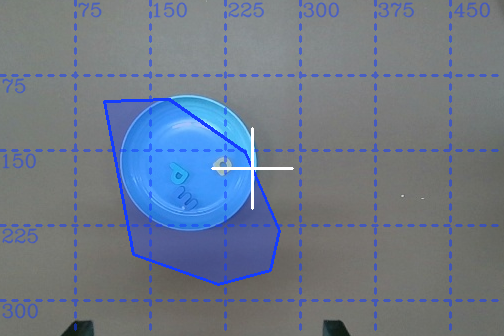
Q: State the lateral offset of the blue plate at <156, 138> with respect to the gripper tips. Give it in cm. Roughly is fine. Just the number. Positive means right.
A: -10
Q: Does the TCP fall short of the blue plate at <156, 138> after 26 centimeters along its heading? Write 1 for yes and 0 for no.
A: 1
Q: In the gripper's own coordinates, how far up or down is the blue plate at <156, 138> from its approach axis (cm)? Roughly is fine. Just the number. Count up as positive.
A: 9
